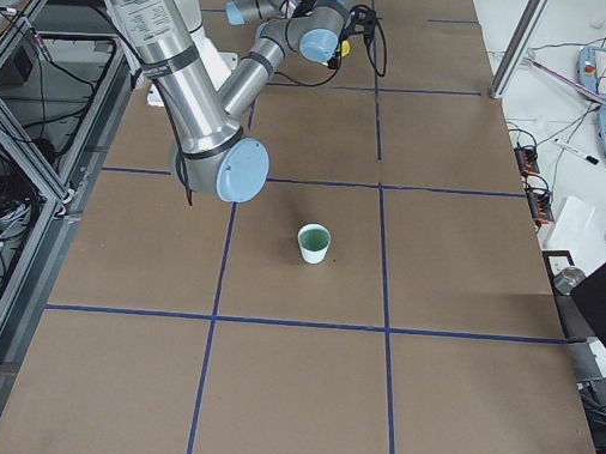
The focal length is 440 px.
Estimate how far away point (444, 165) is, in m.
1.284
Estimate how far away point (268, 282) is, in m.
1.071
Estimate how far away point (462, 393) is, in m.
0.930
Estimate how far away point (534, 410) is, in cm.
91.1
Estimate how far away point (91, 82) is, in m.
2.531
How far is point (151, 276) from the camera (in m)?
1.083
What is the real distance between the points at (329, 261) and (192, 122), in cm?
53.7
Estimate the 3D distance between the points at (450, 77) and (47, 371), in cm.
143.0
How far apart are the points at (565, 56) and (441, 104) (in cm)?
70.6
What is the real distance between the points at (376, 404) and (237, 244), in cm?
49.1
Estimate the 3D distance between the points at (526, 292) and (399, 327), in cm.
32.6
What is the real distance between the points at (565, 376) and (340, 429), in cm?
50.0
